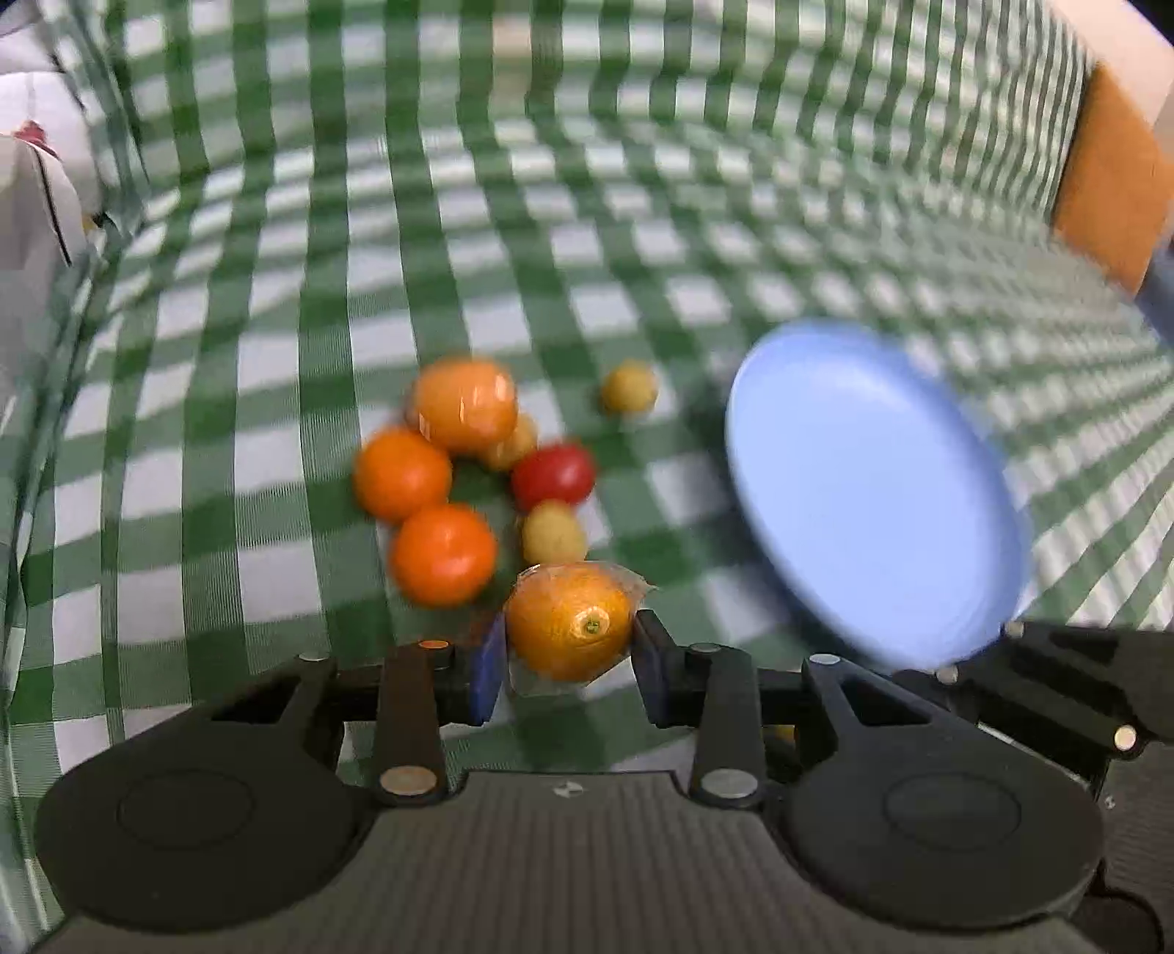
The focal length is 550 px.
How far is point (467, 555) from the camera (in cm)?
19.1
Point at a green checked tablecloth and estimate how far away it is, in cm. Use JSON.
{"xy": [513, 221], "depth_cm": 33.1}
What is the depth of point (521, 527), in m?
0.23
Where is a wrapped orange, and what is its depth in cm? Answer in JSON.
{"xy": [571, 630], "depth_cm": 14.0}
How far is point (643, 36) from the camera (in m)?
0.37
